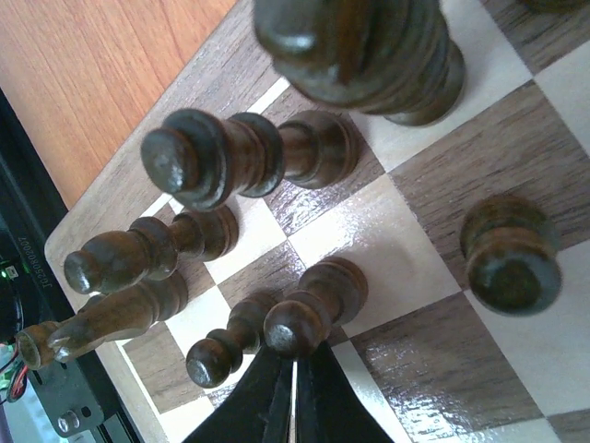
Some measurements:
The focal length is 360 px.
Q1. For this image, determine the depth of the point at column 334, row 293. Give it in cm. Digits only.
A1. 7.7

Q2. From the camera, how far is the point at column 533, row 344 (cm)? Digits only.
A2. 7.1

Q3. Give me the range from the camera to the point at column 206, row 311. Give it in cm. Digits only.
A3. 11.3

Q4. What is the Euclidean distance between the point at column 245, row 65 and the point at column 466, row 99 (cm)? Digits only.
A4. 5.2

